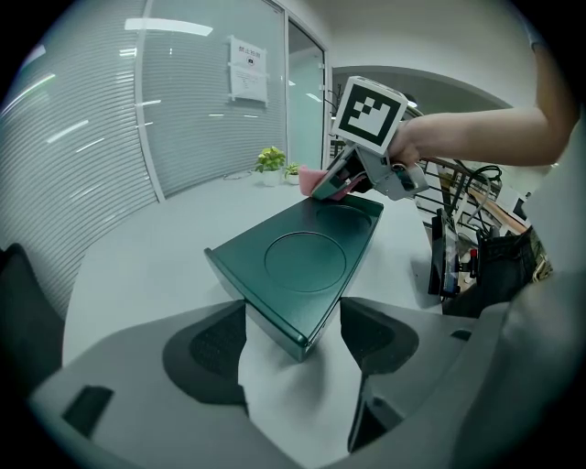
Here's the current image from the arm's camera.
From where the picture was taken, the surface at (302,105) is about 1178 mm away.
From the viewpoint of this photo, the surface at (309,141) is 1511 mm away.
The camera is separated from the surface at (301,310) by 98 mm.
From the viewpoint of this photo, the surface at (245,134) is 785 mm away.
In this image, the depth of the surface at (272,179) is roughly 524 mm.
